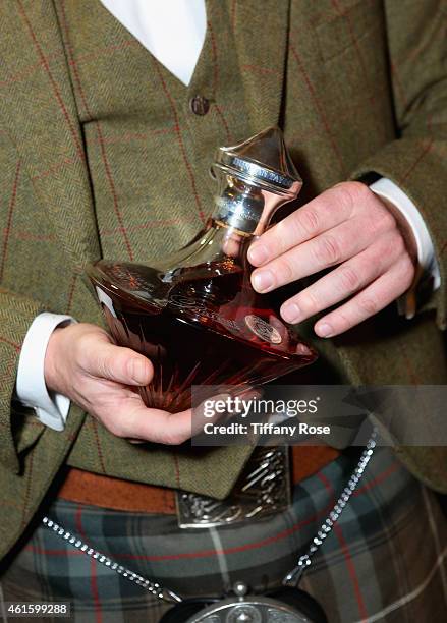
How far is the silver decanter stopper at (254,181) to the crystal decanter at (210,288)? [centimeters] No need to be exact. Return JSON.
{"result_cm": 9}
What's the depth to the point at (270,73)? [centimeters] No need to be exact. Return JSON.
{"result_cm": 109}
how far apart the brown leather belt at (162,495) and the white shirt cuff at (37,373)
[centimeters] No need to be exact. Return JSON.
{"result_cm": 19}
What is the depth value of the crystal decanter? [centimeters] No need to be exact. Return JSON.
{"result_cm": 92}
How much distance separates the camera from the white shirt cuff at (37,373)? [centimeters] No need to be exact. Return JSON.
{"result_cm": 102}
What depth does the camera see the brown leather belt at? [centimeters] No need to be exact. Return JSON.
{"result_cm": 112}
Work out how far the silver decanter stopper is from the camera's viewpoint. [centimeters] No need to be exact. Return JSON.
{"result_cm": 90}
Camera-wise, the point at (420,242) or the point at (168,426), which is closer? Return JSON.
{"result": "point at (168,426)"}
